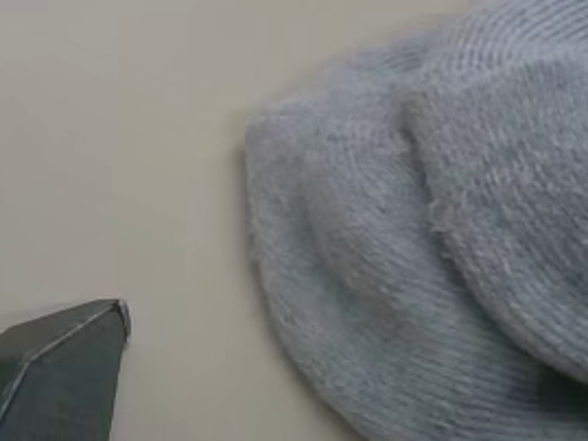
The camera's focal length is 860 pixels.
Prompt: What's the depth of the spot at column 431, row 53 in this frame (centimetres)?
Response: 10.3

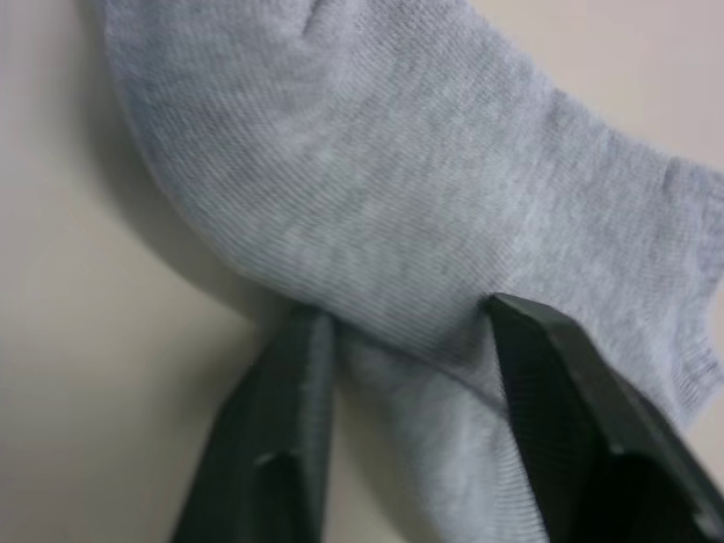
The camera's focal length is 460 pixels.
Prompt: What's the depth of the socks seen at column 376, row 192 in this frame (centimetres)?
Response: 8.6

